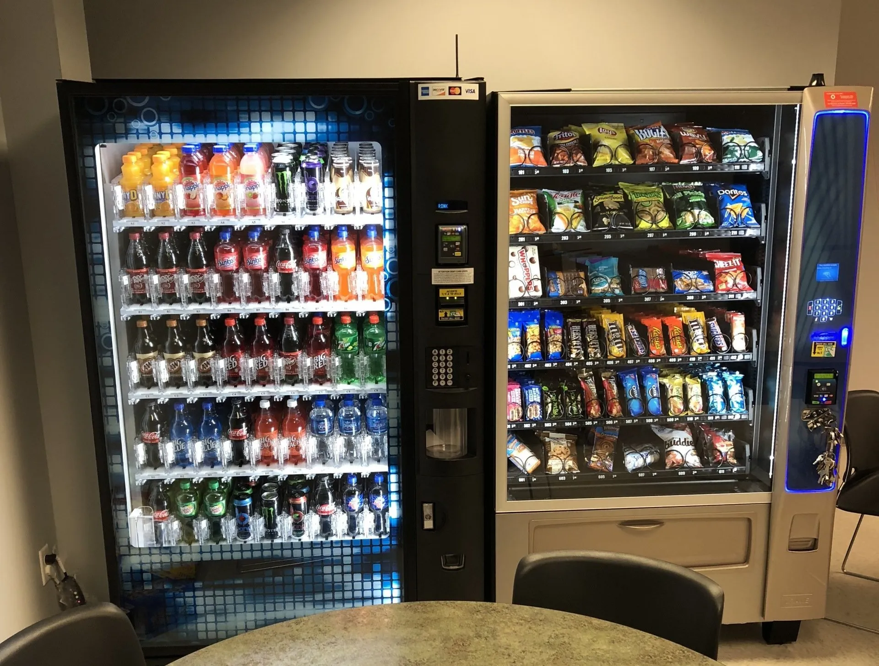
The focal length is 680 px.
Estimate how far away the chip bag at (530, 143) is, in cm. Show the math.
Edges: (530, 126), (530, 166)
Actual size: about 14.6 cm
Apparent size = 166 - 126 = 40 px
Depth = focal length * actual size / apparent size = 680 * 14.6 / 40 = 248.2 cm
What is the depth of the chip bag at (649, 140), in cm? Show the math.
Edges: (657, 121), (667, 163)
Actual size: about 16.0 cm
Apparent size = sqrt((667 - 657)^2 + (163 - 121)^2) = 43 px
Depth = focal length * actual size / apparent size = 680 * 16.0 / 43 = 253.0 cm
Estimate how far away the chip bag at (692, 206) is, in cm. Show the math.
Edges: (663, 184), (715, 227)
Actual size: about 25.9 cm
Apparent size = sqrt((715 - 663)^2 + (227 - 184)^2) = 67 px
Depth = focal length * actual size / apparent size = 680 * 25.9 / 67 = 262.9 cm
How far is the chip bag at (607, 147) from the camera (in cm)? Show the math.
Edges: (582, 124), (633, 162)
Actual size: about 23.5 cm
Apparent size = sqrt((633 - 582)^2 + (162 - 124)^2) = 64 px
Depth = focal length * actual size / apparent size = 680 * 23.5 / 64 = 249.7 cm
